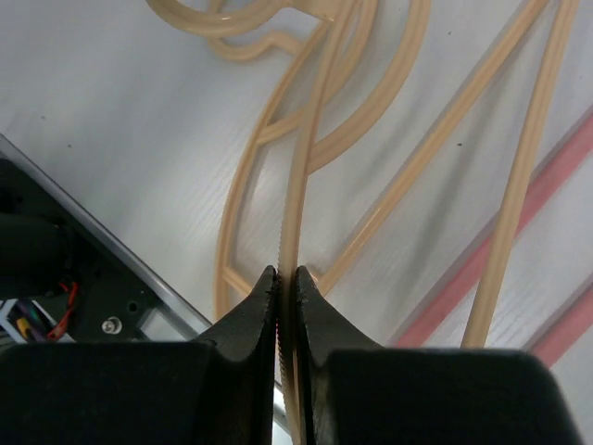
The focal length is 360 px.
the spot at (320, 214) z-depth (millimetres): 249
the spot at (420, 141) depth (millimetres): 233
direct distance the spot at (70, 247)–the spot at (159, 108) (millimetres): 130
